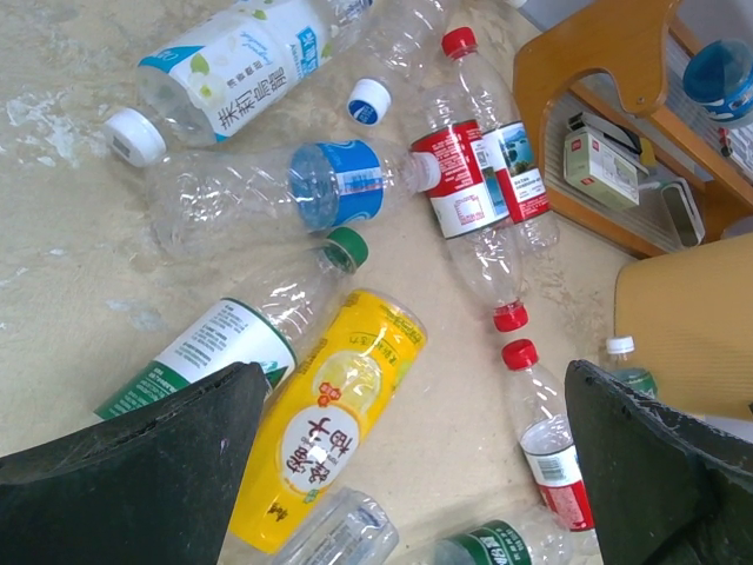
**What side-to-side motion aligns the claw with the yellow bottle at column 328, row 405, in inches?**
2.4 in left

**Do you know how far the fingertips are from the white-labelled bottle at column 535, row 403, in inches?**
14.0 in

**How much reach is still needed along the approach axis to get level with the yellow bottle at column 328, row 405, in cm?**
7.6 cm

